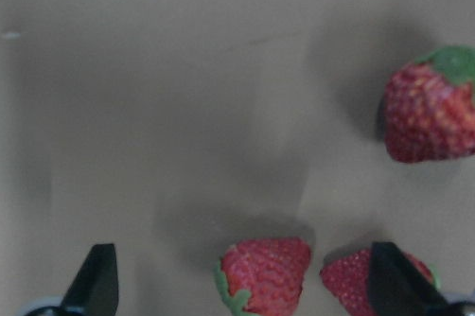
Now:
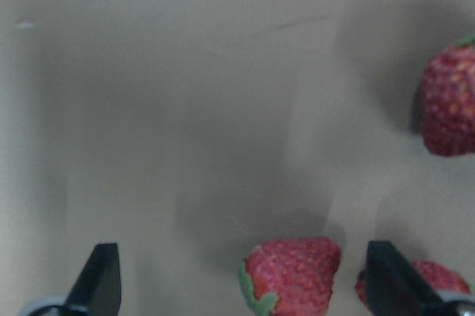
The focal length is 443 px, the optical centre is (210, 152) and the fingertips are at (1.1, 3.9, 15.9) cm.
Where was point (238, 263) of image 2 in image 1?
[214, 261]
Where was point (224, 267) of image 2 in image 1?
[200, 265]
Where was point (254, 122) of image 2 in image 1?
[229, 130]
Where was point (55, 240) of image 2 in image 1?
[36, 240]
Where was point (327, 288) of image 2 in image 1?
[297, 284]
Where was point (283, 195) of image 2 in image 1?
[256, 197]
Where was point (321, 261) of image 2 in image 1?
[292, 259]
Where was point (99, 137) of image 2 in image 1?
[81, 142]
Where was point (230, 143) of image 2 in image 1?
[207, 149]
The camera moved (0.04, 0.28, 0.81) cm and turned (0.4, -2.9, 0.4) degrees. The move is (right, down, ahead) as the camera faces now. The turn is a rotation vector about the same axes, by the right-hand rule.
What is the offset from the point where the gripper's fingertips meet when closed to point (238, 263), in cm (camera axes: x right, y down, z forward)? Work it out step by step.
Same point in image 1: (214, 261)
Lens distortion: small
Without the rotation = (214, 261) rotated by (-0.4, 2.9, -0.4) degrees = (237, 264)
Disparity in x = 237 - 238 = -1 px, too small to triangulate
Depth by eye ≈ 16.5 cm
Right of the camera = (x - centre x) * depth / focal length = (238 - 210) * 16.5 / 443 = 1.0 cm
Down from the camera = (y - centre y) * depth / focal length = (263 - 152) * 16.5 / 443 = 4.1 cm
Offset = (right, down, depth) - fingertips = (1.0, 4.1, 16.5) - (1.1, 3.9, 15.9) = (-0.1, 0.2, 0.6) cm
Is that point where the fingertips would close? maybe
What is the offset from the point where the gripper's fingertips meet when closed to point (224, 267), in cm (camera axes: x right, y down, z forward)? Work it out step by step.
Same point in image 1: (200, 265)
Lens distortion: small
Without the rotation = (200, 265) rotated by (-0.4, 2.9, -0.4) degrees = (223, 268)
Disparity in x = 223 - 224 = -1 px, too small to triangulate
Depth by eye ≈ 16.7 cm
Right of the camera = (x - centre x) * depth / focal length = (224 - 210) * 16.7 / 443 = 0.5 cm
Down from the camera = (y - centre y) * depth / focal length = (267 - 152) * 16.7 / 443 = 4.3 cm
Offset = (right, down, depth) - fingertips = (0.5, 4.3, 16.7) - (1.1, 3.9, 15.9) = (-0.6, 0.4, 0.8) cm
Is that point where the fingertips would close? maybe
